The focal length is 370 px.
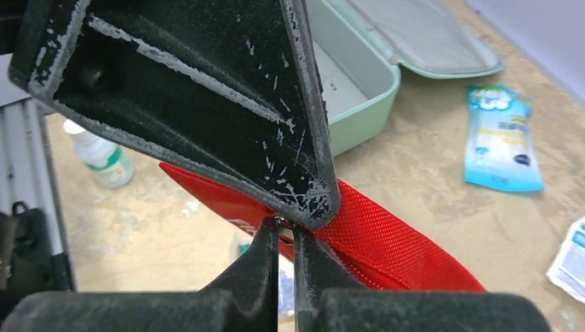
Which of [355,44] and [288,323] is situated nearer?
[288,323]

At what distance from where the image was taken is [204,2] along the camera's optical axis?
8.4cm

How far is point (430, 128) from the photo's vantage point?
1.681ft

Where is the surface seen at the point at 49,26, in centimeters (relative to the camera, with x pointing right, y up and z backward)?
(-4.8, 2.8, -7.4)

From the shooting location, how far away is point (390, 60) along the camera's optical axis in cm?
46.9

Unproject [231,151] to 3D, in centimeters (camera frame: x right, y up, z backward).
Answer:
(-1.6, 0.4, -10.0)

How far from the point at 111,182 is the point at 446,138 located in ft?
1.44

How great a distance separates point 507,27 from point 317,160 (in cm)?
67.5

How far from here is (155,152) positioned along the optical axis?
3.65 inches

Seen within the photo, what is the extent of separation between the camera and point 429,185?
46.5cm

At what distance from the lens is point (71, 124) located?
39.3 centimetres

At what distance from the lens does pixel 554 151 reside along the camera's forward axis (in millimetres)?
491

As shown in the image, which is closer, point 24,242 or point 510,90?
point 24,242

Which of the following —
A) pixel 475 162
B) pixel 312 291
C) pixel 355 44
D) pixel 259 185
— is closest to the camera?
pixel 312 291

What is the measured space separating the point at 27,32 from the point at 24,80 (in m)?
0.01

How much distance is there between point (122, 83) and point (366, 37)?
1.473ft

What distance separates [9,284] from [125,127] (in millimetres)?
358

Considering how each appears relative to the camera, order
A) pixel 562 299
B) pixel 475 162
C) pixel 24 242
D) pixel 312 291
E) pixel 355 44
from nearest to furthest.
pixel 312 291 → pixel 562 299 → pixel 24 242 → pixel 475 162 → pixel 355 44

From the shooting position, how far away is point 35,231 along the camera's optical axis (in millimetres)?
425

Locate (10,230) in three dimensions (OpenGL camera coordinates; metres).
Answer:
(-0.249, -0.057, -0.321)

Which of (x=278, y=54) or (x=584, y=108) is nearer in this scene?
(x=278, y=54)

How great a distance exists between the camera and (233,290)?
76mm

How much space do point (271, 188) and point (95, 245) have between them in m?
0.40
